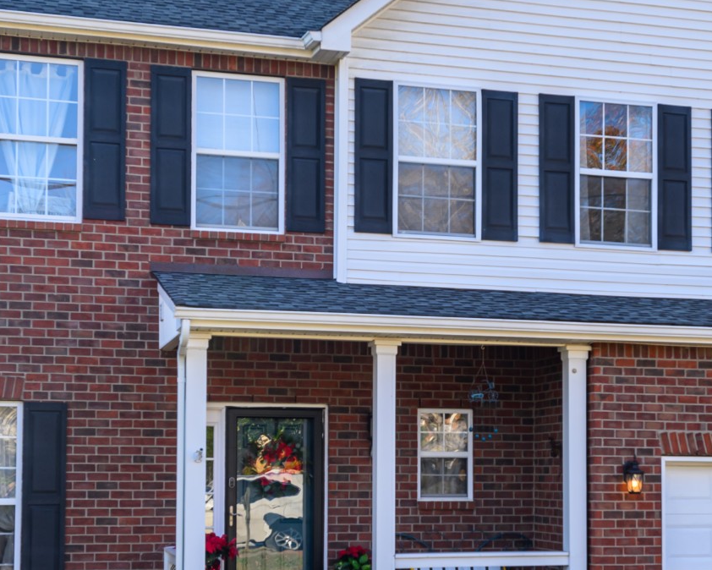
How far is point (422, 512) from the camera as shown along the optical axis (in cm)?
1228

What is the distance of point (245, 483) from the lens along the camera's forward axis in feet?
39.4

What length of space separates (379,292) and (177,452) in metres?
2.26

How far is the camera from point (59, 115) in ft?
37.1

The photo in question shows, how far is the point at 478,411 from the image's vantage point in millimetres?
12533

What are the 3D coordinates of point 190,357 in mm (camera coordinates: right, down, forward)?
(-1324, 583, 10269)

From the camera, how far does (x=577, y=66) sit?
12.4 meters

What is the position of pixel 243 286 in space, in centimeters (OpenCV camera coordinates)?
(-96, 1, 1102)

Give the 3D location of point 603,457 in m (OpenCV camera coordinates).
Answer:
(2.17, 1.51, 11.09)

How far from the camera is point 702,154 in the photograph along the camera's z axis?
12.6 metres

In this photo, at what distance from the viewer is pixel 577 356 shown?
1111 cm

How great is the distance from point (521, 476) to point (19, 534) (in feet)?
15.9

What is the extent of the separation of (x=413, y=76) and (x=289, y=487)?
405 cm

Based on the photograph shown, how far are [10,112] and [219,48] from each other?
191 centimetres

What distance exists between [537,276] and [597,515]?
239 centimetres

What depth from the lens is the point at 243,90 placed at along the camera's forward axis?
1177cm

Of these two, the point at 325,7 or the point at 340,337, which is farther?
the point at 325,7

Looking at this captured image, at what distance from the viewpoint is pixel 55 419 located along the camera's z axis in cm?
1090

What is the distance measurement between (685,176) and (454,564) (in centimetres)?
454
